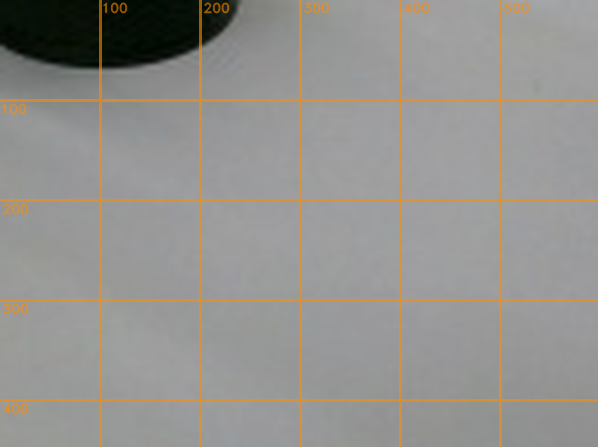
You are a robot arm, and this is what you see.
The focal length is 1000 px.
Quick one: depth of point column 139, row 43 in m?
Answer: 0.273 meters.
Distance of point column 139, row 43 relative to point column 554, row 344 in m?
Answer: 0.133 meters.
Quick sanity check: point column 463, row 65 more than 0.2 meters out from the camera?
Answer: Yes.
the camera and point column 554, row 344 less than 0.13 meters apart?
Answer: No.
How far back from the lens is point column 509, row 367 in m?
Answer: 0.207 meters.
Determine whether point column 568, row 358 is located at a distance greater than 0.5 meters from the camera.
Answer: No.
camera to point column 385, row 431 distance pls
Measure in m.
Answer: 0.192 meters.
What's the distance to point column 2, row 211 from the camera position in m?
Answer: 0.226 meters.
